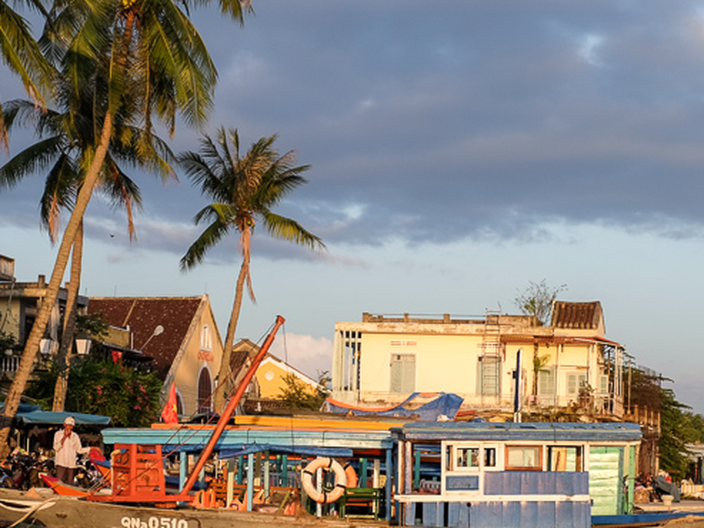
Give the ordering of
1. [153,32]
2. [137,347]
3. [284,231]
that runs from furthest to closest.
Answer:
[137,347] > [284,231] > [153,32]

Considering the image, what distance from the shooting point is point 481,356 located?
5086cm

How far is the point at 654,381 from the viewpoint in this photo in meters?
61.9

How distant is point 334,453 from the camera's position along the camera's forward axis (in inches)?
1064

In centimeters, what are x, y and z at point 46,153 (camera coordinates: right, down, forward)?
(-854, -309, 3824)

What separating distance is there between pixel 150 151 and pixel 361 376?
16.7m

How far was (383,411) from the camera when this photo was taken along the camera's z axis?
107ft

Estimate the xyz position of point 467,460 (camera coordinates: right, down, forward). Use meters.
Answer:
(2.27, 3.86, 26.74)

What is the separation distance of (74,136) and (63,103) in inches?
37.7

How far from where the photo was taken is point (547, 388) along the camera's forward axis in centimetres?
5133

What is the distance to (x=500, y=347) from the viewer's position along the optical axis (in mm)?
50765

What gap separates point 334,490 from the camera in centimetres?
2764

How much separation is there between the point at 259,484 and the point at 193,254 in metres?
14.6

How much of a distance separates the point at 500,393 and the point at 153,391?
12.7 meters

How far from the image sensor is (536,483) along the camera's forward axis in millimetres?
26709

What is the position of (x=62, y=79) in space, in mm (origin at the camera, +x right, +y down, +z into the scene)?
(-7451, -4753, 35183)

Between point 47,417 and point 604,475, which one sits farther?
point 47,417

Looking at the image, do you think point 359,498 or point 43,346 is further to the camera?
point 43,346

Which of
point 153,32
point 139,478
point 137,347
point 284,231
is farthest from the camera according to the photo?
point 137,347

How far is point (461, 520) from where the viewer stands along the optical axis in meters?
26.5

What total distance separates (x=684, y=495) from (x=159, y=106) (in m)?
34.0

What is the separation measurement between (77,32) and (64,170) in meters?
6.55

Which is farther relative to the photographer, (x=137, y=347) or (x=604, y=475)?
(x=137, y=347)
